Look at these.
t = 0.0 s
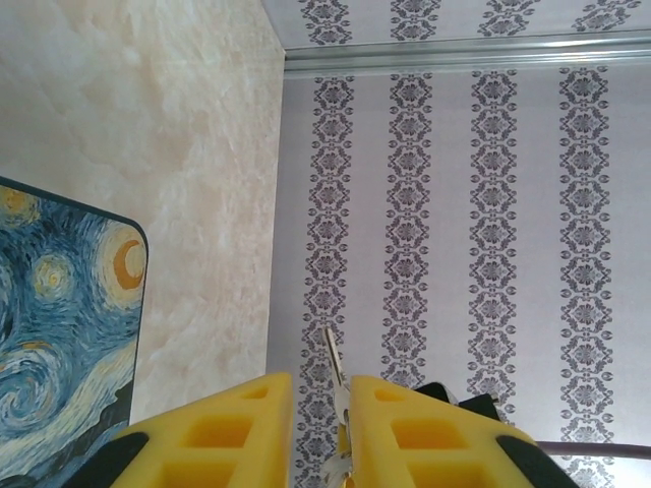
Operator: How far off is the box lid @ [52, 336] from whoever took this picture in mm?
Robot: The depth is 122 mm.
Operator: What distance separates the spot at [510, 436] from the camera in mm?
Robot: About 64 mm from the camera.
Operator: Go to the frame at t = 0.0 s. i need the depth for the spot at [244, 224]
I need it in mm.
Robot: 492 mm or so.
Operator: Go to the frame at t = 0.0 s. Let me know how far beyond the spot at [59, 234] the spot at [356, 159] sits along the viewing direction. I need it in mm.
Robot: 563 mm farther.
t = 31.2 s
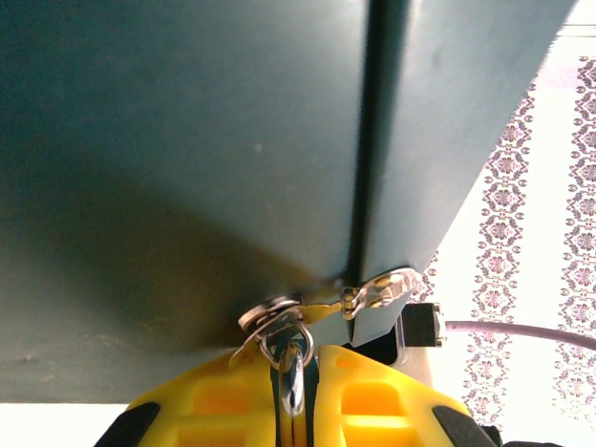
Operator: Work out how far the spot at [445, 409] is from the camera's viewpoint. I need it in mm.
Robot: Roughly 63 mm.
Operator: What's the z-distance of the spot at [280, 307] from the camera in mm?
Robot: Close to 78 mm.
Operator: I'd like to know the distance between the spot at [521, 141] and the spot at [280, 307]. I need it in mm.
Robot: Close to 741 mm.
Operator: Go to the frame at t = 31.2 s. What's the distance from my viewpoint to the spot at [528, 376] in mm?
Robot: Estimated at 620 mm.
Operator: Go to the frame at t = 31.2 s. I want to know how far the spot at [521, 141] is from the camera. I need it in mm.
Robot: That's 676 mm.
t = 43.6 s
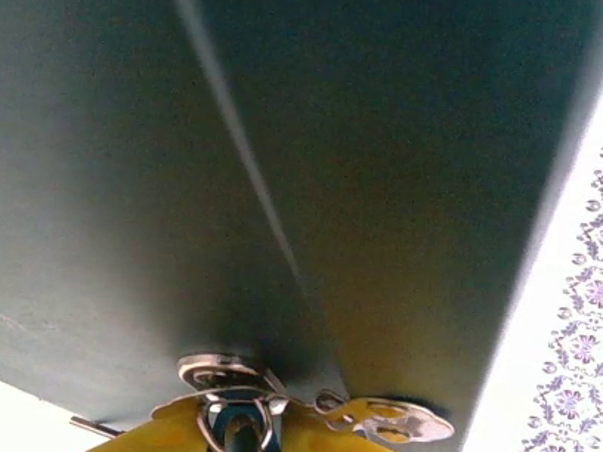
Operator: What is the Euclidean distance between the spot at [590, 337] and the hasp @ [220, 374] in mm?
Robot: Around 644 mm.
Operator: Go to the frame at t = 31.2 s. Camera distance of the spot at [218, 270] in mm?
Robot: Roughly 66 mm from the viewpoint.
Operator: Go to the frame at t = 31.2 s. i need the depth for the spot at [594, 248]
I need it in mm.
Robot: About 630 mm.
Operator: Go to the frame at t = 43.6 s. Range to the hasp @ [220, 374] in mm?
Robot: The depth is 79 mm.
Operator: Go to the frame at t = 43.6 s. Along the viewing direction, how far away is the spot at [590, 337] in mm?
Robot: Close to 635 mm.
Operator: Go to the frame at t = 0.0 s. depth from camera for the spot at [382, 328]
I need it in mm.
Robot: Roughly 651 mm from the viewpoint.
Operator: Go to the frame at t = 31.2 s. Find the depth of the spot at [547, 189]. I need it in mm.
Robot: It's about 656 mm away.
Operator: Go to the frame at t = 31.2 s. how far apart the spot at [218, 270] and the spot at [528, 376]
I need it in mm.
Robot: That's roughly 724 mm.
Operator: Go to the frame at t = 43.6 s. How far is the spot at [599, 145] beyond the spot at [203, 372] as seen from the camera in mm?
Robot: That's about 583 mm.
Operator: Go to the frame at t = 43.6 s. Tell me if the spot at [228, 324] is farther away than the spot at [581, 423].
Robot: no
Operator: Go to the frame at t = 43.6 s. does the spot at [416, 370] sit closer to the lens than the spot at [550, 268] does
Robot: yes
